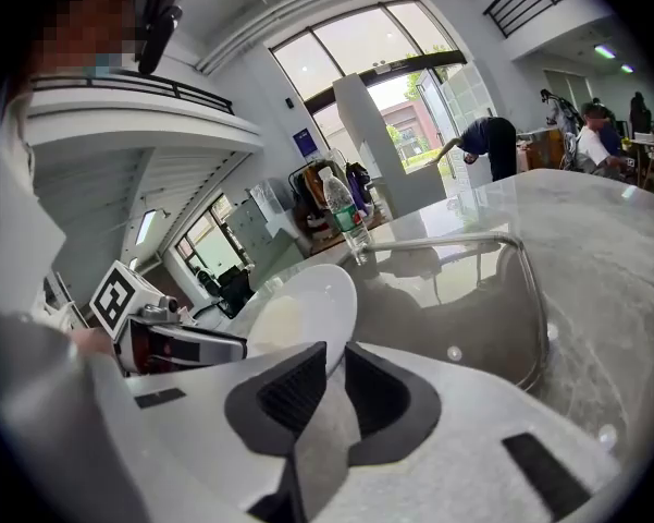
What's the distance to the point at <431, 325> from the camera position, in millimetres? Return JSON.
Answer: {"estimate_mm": 161}
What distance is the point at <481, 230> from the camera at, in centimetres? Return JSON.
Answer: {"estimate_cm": 23.6}
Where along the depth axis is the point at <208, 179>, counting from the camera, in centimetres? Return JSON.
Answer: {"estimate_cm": 312.9}
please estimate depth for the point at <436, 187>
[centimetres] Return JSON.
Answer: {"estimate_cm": 141.1}
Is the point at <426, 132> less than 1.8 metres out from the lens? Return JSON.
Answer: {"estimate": false}
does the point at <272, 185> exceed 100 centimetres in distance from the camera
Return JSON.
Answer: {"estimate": true}
